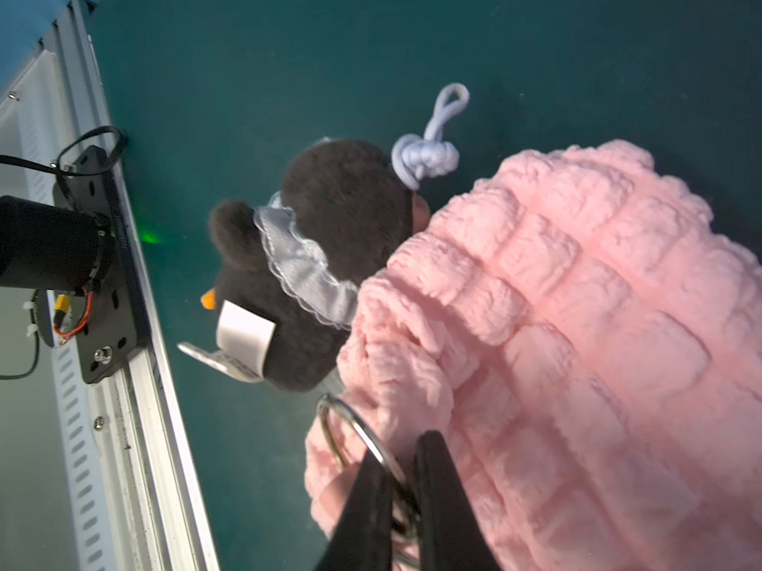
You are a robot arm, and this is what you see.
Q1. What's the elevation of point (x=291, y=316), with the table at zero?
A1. 5.8cm

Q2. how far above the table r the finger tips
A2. 9.0cm

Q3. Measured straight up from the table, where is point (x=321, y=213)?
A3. 6.5cm

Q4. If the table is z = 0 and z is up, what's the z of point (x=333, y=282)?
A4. 5.7cm

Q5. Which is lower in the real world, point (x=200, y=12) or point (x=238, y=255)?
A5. point (x=200, y=12)

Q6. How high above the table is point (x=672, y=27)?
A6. 0.0cm

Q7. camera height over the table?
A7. 18.6cm

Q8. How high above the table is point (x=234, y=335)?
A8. 6.1cm

